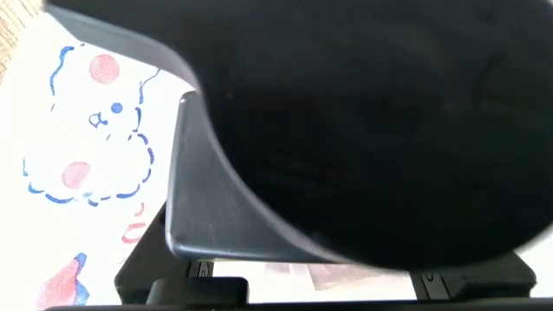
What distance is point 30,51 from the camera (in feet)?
0.293

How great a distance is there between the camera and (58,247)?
113mm

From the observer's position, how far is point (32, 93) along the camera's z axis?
93 millimetres

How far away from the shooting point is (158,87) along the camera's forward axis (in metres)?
0.112
